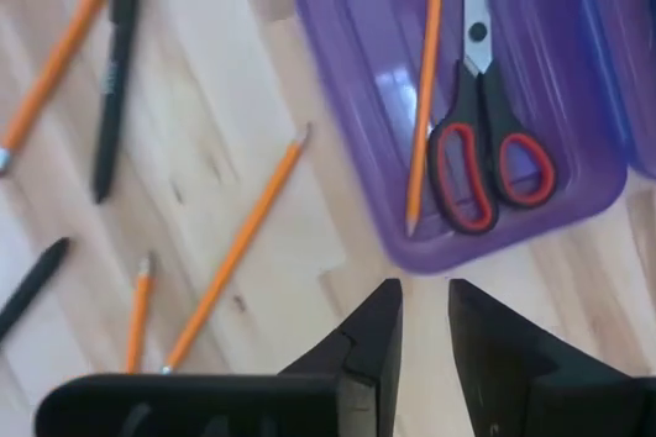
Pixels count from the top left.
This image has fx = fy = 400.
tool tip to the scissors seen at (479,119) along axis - 0.148 m
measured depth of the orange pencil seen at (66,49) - 0.225 m
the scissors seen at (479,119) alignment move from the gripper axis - Right 0.043 m, up 0.031 m
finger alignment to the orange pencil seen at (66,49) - Left 0.193 m, up 0.069 m
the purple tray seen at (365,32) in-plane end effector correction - Left 0.024 m, up 0.079 m
